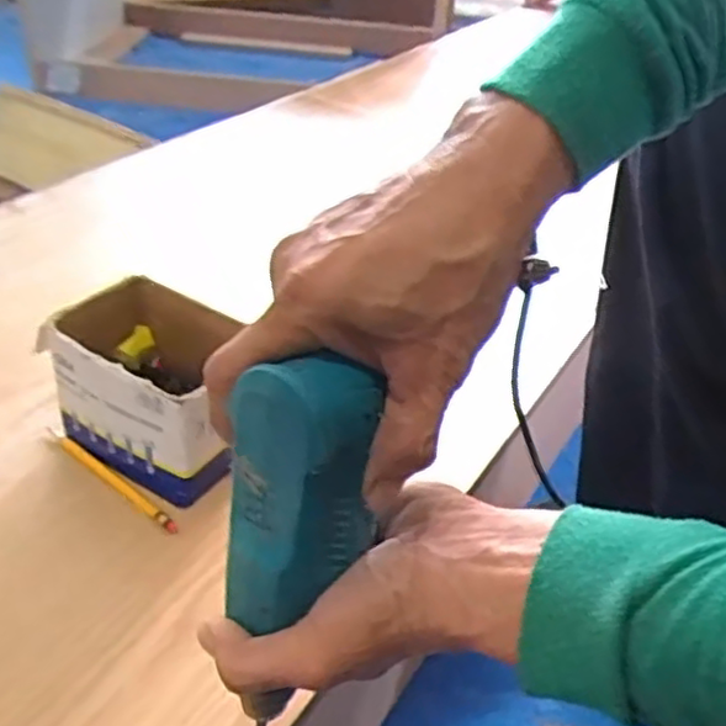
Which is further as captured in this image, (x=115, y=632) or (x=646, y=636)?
(x=115, y=632)

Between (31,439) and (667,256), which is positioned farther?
(31,439)

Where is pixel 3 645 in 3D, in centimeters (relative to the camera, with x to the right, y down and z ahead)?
(-21.3, 16.7, 48.0)

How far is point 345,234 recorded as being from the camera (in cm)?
31.6

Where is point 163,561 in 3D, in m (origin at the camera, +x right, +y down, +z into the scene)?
(-0.133, 0.133, 0.539)

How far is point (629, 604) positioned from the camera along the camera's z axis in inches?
10.87

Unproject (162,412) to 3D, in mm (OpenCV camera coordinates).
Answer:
(-131, 32, 526)

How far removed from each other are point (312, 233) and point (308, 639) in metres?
0.170

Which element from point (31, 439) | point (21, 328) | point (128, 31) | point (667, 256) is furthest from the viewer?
point (128, 31)

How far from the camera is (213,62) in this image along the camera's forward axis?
207.2 centimetres

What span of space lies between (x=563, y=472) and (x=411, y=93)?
2.678 feet

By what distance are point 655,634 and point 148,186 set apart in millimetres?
918

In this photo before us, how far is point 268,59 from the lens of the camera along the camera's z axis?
2093 millimetres

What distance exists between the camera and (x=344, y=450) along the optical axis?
315 mm

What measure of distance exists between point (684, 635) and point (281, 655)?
0.545 ft

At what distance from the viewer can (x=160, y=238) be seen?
105.9 cm

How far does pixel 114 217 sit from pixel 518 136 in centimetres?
75.0

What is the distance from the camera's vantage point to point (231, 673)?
34.6cm

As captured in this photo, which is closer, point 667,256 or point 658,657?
point 658,657

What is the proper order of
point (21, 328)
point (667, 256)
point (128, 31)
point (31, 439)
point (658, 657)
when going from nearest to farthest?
point (658, 657) → point (667, 256) → point (31, 439) → point (21, 328) → point (128, 31)

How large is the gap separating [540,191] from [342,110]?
41.14 inches

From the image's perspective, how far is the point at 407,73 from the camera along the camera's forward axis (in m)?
1.455

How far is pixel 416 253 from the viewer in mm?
304
